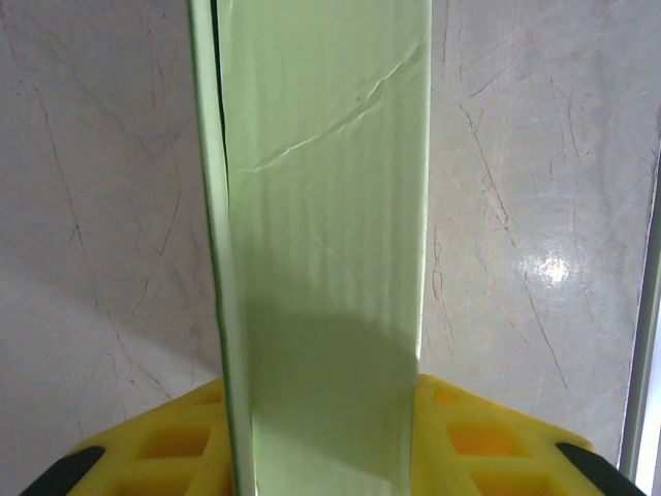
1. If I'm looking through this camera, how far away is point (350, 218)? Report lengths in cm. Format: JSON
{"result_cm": 7.7}
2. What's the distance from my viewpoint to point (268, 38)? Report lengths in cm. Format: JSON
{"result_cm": 7.1}
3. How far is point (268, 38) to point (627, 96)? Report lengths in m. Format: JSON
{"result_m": 0.169}
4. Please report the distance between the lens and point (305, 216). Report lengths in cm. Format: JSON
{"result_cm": 7.7}
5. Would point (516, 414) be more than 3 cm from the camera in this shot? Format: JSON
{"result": true}
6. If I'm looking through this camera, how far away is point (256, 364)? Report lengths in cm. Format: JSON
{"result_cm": 8.1}
